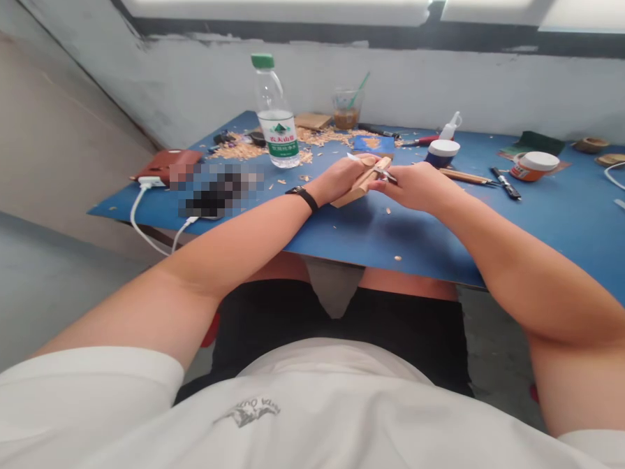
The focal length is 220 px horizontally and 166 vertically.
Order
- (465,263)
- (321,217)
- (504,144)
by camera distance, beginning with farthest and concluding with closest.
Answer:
(504,144) → (321,217) → (465,263)

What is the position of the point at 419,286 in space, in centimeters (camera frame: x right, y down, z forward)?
(19.7, 12.6, 37.5)

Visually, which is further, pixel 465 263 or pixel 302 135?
pixel 302 135

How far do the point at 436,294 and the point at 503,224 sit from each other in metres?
0.22

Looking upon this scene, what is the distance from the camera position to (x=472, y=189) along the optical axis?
0.41m

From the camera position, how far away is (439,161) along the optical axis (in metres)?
0.45

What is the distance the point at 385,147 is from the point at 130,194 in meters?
0.55

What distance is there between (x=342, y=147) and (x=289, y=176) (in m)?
0.19

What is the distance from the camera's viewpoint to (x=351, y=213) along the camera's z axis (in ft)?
1.25

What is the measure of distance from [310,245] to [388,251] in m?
0.12

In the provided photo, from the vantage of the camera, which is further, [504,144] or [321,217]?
[504,144]

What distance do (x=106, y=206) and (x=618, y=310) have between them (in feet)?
2.51

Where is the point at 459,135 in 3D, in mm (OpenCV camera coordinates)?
(418, -373, 559)

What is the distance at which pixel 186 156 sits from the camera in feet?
1.72

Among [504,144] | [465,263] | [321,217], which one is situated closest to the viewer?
[465,263]

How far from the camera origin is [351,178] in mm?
318

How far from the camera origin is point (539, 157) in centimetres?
38.1

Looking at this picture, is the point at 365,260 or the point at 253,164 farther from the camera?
the point at 253,164

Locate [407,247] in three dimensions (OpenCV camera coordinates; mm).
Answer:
(150, 27, 323)

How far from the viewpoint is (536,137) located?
1.509 ft

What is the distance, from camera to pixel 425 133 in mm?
583

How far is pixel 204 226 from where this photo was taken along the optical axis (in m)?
0.41

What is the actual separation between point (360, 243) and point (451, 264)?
5.49 inches
